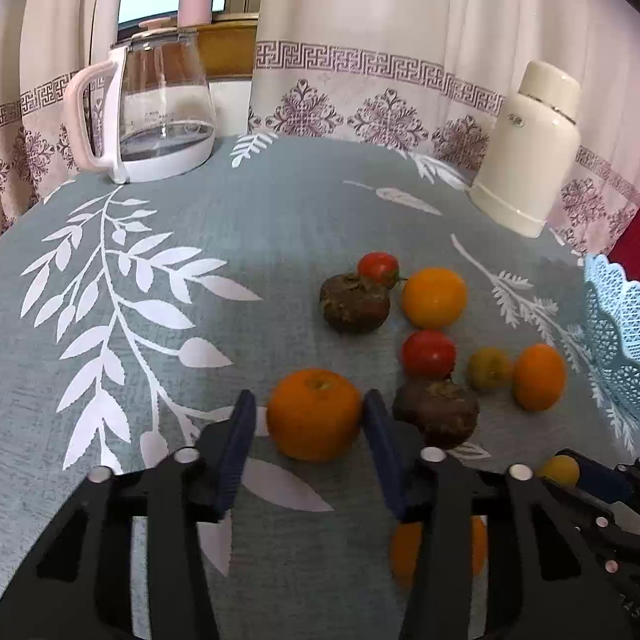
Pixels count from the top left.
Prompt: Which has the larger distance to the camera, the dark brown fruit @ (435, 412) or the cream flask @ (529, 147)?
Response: The cream flask.

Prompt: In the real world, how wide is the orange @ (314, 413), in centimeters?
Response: 4 cm.

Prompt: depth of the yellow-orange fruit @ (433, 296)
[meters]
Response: 0.16 m.

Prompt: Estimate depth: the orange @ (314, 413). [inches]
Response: 4 in.

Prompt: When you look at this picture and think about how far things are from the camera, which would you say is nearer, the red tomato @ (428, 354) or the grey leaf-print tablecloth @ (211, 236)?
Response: The red tomato.

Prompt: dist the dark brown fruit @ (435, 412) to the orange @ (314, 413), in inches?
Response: 2 in.

